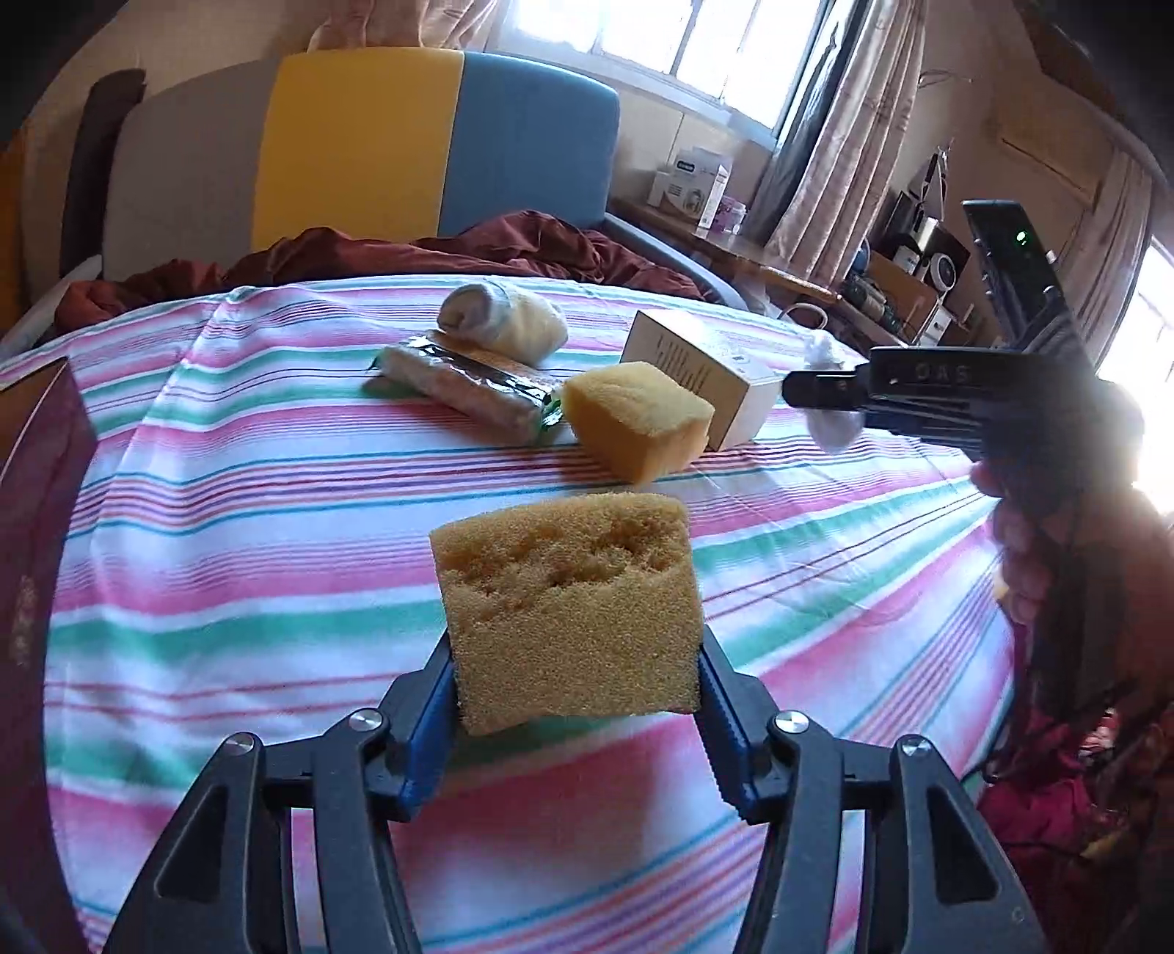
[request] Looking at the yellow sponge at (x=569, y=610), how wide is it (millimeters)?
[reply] Approximately 61 millimeters
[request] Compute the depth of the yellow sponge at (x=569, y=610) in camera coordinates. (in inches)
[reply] Approximately 4.1 inches
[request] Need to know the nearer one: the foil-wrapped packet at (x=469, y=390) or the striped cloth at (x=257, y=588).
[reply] The striped cloth
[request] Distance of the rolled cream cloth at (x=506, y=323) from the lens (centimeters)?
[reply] Approximately 22.3 centimeters
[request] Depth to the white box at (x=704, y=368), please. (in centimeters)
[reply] Approximately 25.2 centimeters
